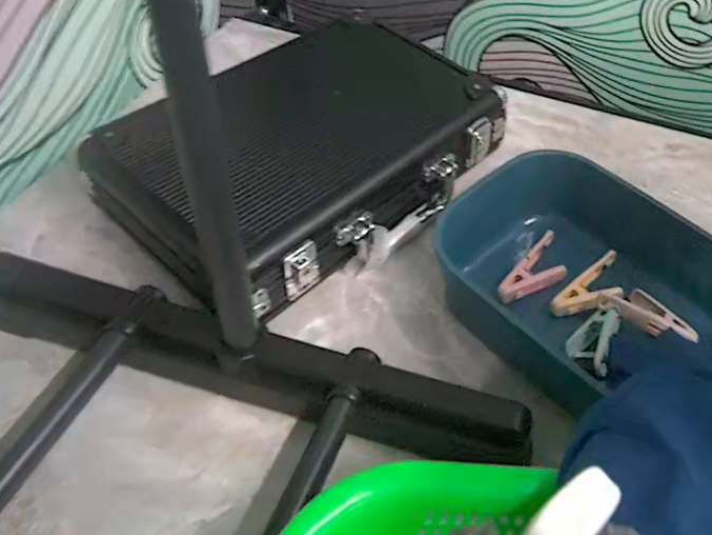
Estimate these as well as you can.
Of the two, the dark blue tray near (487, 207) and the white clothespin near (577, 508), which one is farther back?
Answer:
dark blue tray
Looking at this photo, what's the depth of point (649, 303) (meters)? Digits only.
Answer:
0.525
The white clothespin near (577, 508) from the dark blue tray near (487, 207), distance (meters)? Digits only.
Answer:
0.495
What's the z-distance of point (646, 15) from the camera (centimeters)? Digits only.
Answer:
71.0
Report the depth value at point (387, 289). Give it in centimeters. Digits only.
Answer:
57.7
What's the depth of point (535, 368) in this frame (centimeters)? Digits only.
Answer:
48.3
